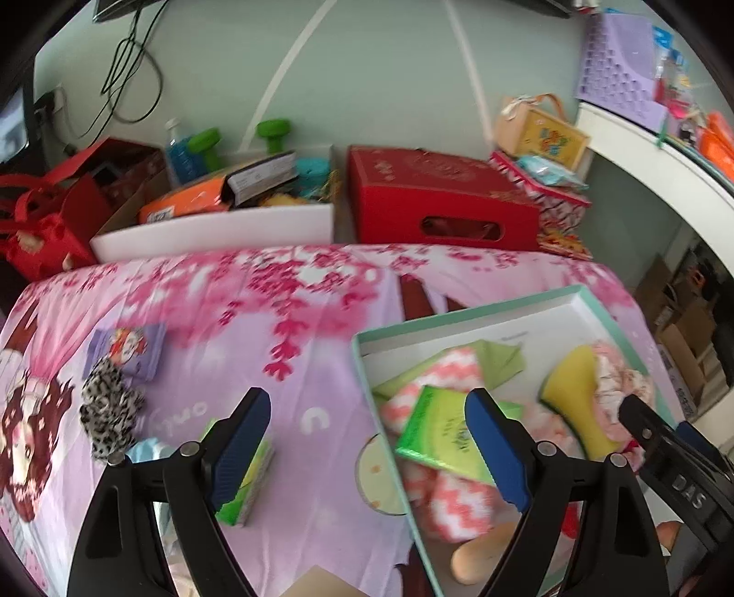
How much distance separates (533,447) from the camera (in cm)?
6.9

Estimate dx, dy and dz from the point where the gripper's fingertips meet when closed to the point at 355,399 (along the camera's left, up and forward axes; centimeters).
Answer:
(0.7, -2.8, 7.7)

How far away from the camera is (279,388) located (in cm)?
20.7

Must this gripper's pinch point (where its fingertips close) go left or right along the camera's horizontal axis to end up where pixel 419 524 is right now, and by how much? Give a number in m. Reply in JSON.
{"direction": "right", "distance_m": 0.033}

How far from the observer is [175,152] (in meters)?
0.416

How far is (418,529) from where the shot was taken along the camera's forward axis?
0.413 feet

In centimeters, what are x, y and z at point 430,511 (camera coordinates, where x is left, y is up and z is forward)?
(-3.9, -11.7, 13.7)

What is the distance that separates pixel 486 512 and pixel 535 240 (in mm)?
480

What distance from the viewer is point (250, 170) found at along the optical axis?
12.65 inches

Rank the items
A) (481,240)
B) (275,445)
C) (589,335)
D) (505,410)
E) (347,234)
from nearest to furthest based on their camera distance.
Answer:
(505,410) < (275,445) < (589,335) < (481,240) < (347,234)

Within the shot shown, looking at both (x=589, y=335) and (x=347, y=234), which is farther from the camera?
(x=347, y=234)

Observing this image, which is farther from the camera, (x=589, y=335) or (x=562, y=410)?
(x=589, y=335)

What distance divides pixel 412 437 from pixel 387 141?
601 mm

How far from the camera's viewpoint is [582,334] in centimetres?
25.8

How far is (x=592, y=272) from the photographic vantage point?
0.352 meters

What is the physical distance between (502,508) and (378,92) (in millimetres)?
675

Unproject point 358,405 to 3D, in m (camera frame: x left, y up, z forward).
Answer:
(0.005, -0.067, 0.205)

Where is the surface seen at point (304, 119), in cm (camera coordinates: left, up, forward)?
(12.9, 41.4, 47.9)

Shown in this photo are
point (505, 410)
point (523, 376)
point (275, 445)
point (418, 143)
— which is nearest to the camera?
point (505, 410)

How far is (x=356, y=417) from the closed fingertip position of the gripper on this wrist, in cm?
7.9

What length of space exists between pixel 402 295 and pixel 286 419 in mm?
163

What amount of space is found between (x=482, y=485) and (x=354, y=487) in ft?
0.271

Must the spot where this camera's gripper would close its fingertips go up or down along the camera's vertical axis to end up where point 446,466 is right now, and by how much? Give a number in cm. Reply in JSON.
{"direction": "down", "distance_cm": 4.5}

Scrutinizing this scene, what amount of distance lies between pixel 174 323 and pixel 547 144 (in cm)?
74.3

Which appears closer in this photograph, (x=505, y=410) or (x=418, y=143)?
(x=505, y=410)

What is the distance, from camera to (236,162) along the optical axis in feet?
1.682

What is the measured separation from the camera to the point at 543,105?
1.374 feet
